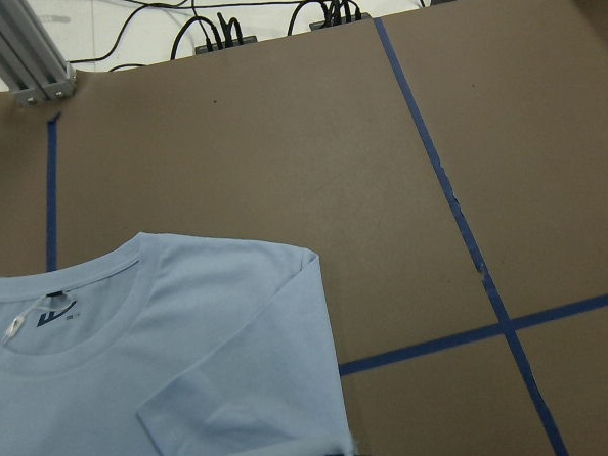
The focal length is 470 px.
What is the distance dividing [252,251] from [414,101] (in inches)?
9.79

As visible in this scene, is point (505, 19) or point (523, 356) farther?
point (505, 19)

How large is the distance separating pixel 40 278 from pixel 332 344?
28.4cm

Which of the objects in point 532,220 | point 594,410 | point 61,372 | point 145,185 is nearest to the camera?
point 594,410

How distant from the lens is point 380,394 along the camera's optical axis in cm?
39.3

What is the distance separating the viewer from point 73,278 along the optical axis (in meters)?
0.45

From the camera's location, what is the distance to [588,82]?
0.53m

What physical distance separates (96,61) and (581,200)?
690 mm

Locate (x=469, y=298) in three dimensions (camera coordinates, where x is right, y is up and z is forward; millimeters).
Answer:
(149, -63, 425)

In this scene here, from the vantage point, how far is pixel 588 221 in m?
0.45

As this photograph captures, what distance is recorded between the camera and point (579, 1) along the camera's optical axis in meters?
0.59

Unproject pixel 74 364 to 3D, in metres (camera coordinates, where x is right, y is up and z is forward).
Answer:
(-0.201, -0.119, 0.415)

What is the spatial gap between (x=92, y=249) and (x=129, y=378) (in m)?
0.14

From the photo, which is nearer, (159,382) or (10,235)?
(159,382)

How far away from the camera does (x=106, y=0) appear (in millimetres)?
792

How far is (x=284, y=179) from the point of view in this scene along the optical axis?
0.49m

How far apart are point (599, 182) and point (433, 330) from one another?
23.5cm

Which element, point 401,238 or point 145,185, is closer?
point 401,238

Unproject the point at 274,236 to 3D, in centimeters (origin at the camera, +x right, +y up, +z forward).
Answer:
(-2.9, -0.9, 46.4)

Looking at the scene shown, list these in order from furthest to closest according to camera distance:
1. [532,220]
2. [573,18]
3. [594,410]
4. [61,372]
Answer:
[573,18] → [532,220] → [61,372] → [594,410]

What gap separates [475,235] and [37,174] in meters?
0.46

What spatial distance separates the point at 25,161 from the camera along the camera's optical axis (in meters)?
0.52

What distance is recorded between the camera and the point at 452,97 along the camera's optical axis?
0.53 m
